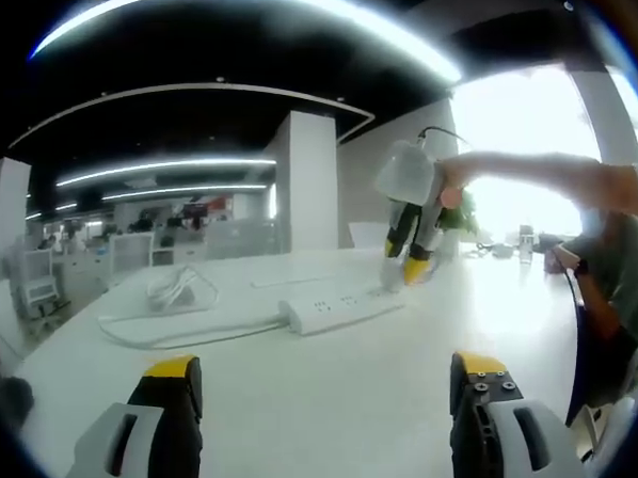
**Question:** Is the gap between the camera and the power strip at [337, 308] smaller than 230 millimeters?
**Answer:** No

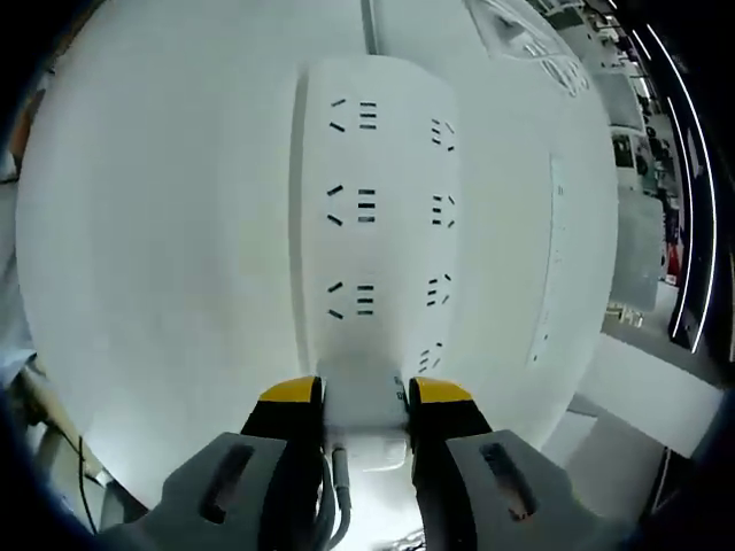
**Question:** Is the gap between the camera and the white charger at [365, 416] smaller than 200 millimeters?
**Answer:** Yes

